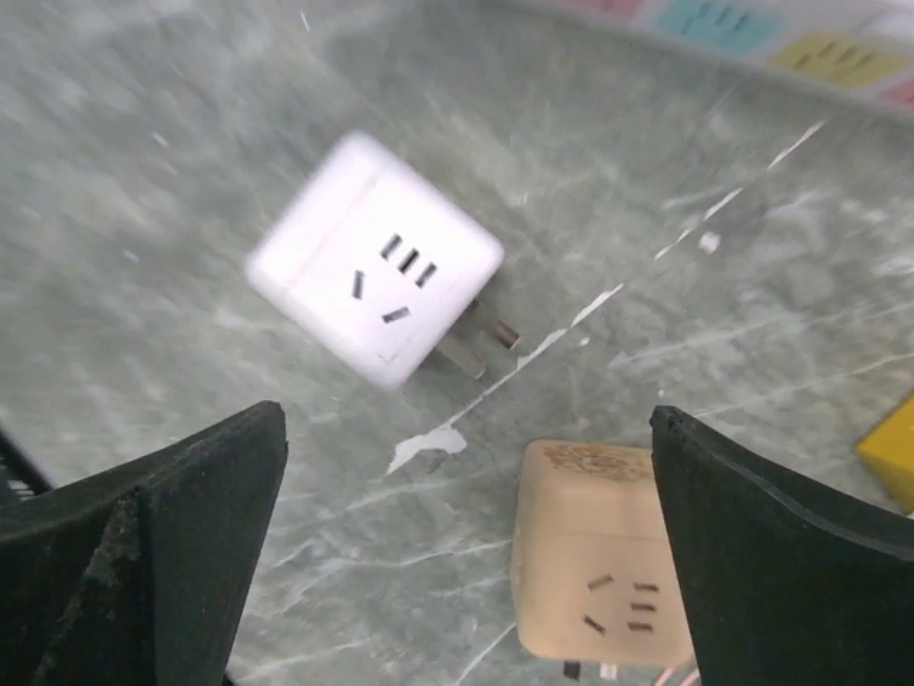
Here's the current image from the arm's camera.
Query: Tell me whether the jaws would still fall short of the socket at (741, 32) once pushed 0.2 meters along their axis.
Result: No.
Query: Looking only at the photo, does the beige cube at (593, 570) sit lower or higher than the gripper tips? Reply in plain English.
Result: In the photo, the beige cube at (593, 570) appears lower than the gripper tips.
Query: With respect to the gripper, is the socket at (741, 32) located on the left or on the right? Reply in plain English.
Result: Confirmed: right.
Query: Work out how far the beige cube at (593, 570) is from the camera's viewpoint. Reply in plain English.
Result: Maybe 0.186 meters.
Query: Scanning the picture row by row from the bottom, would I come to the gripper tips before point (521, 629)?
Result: No.
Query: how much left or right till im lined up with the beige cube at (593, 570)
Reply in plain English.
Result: Roughly 0.037 meters to the right for the beige cube at (593, 570).
